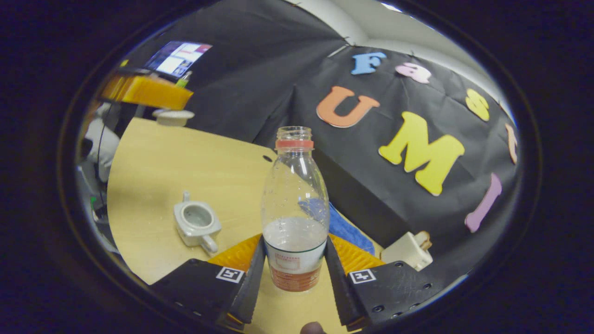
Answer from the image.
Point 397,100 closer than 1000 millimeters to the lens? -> yep
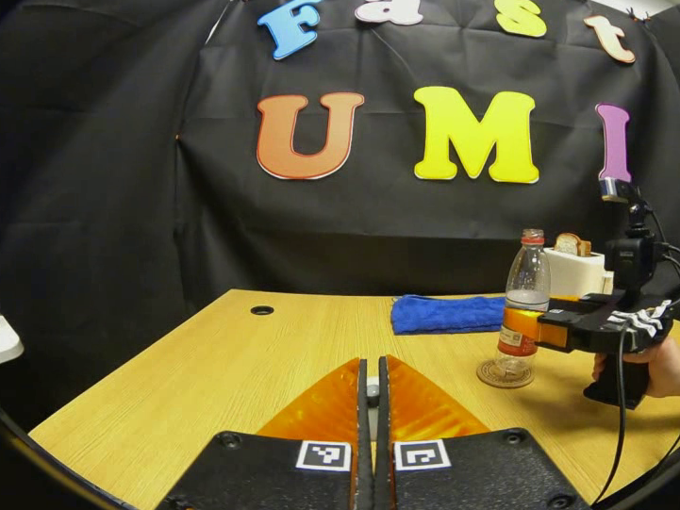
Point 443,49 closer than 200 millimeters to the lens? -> nope
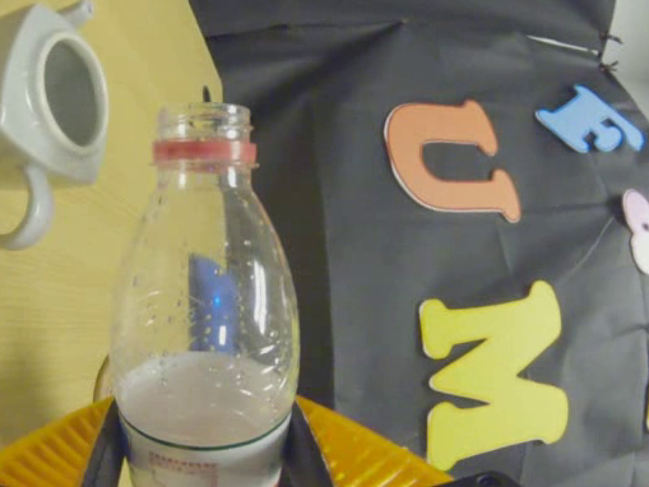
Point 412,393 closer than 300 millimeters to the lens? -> nope
